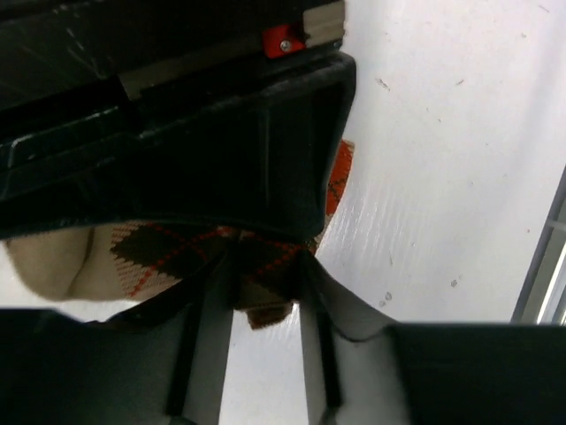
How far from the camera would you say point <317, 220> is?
13.3 centimeters
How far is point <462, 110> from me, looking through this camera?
16.9 centimeters
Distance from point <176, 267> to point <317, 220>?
6.6 centimeters
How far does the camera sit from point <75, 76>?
5.1 centimeters
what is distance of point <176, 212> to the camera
9.1 centimeters
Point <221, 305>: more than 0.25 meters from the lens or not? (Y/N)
N
